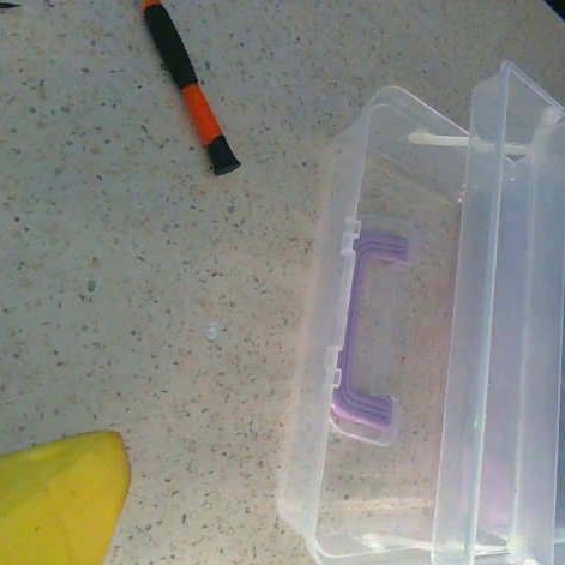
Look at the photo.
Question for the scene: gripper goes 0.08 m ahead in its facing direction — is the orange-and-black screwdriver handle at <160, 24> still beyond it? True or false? true
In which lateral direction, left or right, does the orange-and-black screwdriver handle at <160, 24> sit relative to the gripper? left
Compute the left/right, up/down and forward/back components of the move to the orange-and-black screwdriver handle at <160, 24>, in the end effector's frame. left by 0.101 m / up by 0.085 m / forward by 0.208 m
